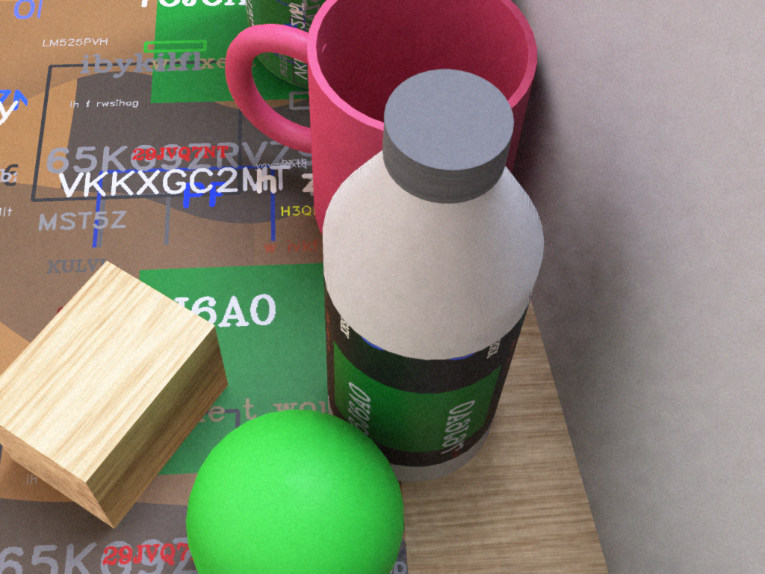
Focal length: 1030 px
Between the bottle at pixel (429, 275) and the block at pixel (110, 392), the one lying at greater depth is the block.
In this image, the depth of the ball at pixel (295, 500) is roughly 0.29m.
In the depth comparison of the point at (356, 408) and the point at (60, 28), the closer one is the point at (356, 408).
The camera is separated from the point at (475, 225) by 0.25m.
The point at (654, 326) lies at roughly 0.27m from the camera.
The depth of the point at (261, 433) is 0.30m.
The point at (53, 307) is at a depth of 0.39m.
